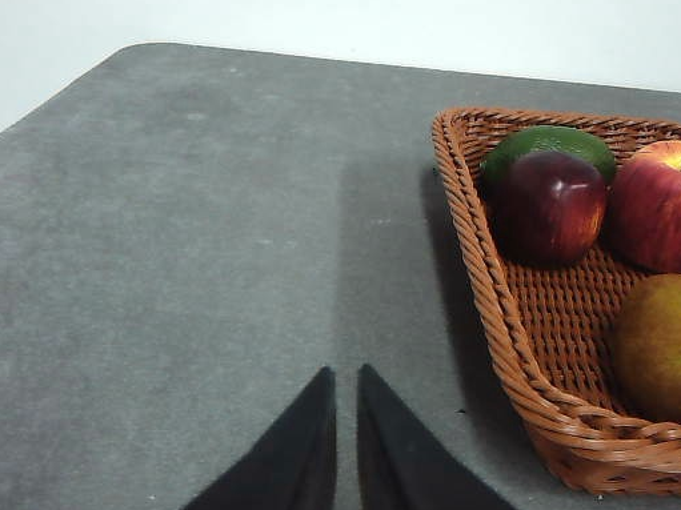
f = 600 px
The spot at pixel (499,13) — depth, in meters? approx. 0.679 meters
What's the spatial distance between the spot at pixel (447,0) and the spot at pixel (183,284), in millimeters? approx. 498 millimeters
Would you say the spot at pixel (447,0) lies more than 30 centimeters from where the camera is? yes
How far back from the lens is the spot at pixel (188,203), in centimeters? approx. 40.9 centimeters
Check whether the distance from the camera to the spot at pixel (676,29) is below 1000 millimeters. yes
